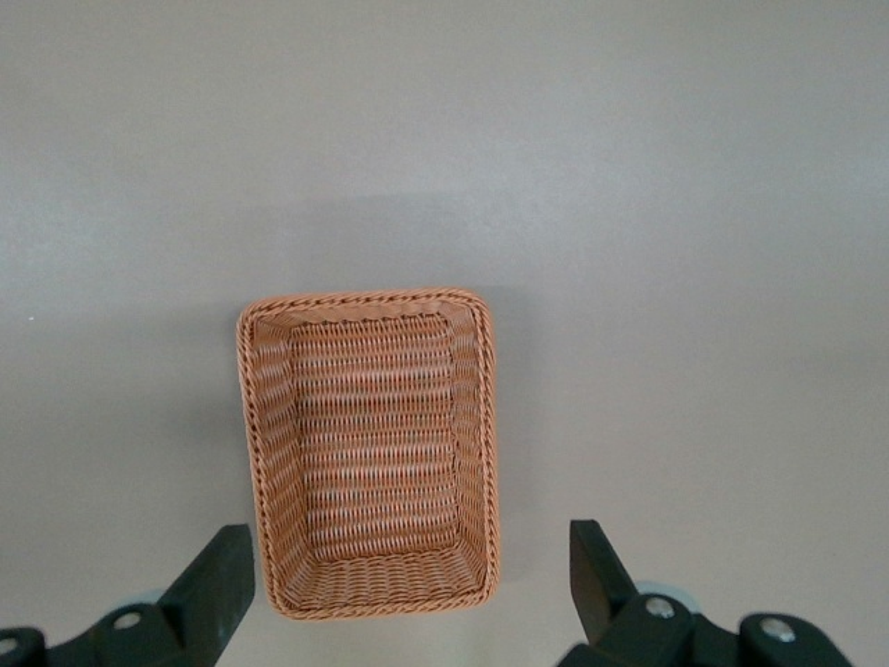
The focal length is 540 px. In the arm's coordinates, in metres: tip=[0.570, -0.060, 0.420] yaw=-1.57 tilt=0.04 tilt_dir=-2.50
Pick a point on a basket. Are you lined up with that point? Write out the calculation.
Basket: pixel (368, 385)
Where the gripper would land: (424, 334)
Offset right in the picture ~ -0.060 m
Offset up in the picture ~ -0.054 m
Picture right, in the arm's axes = (cos(yaw), sin(yaw)) = (cos(-1.57), sin(-1.57)) = (0.001, -1.000)
Picture up, in the arm's axes = (-sin(yaw), cos(yaw)) = (1.000, 0.001)
Move = offset right * picture right + offset up * picture up = -0.060 * (0.001, -1.000) + (-0.054) * (1.000, 0.001) = (-0.054, 0.060) m
Target = tip + move = (0.570, -0.060) + (-0.054, 0.060) = (0.516, 0.000) m
Distance to move = sqrt((-0.054)**2 + 0.060**2) = 0.081 m
Lined up (within 0.02 m)? 0.081 >= 0.02, so no
